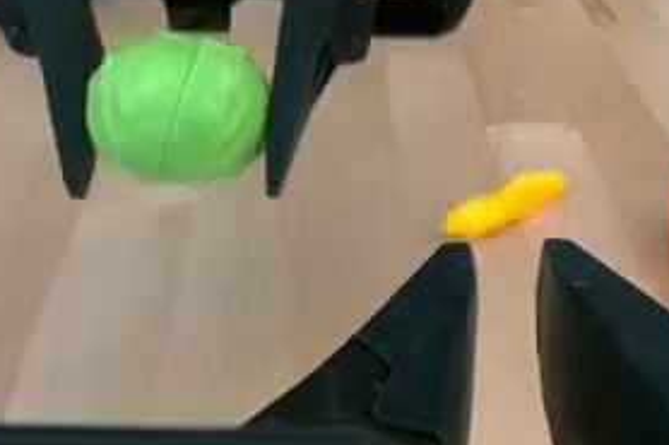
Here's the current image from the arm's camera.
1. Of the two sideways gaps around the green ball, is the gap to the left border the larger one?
no
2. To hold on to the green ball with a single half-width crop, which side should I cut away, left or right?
right
